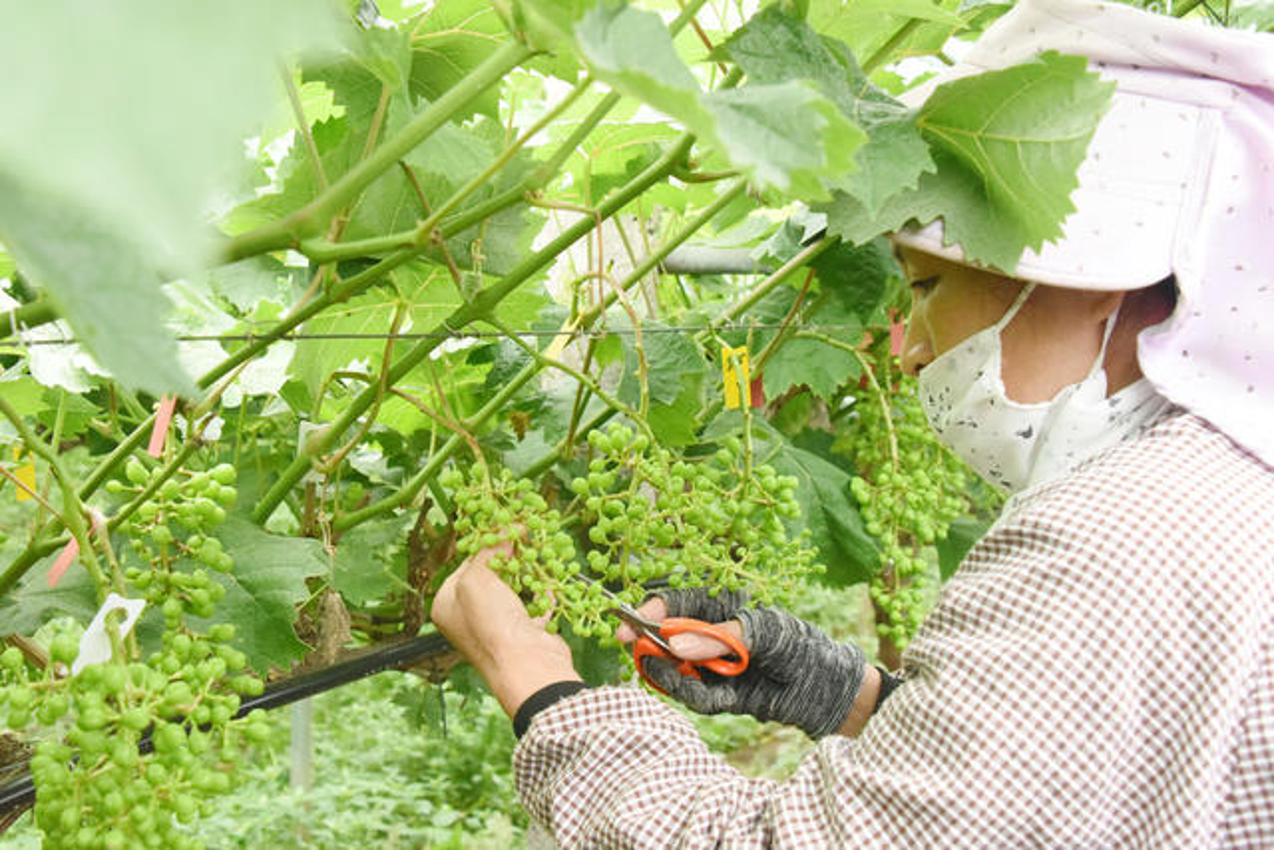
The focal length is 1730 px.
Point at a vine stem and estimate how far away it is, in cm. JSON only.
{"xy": [476, 313], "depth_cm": 97.5}
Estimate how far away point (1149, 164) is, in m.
0.932
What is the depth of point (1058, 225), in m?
0.909
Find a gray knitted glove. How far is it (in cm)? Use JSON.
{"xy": [773, 667], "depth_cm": 124.4}
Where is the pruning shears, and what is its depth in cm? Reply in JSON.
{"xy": [671, 630], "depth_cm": 112.5}
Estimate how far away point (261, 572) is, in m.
0.977
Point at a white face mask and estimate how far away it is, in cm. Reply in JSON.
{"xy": [1020, 425], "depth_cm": 102.0}
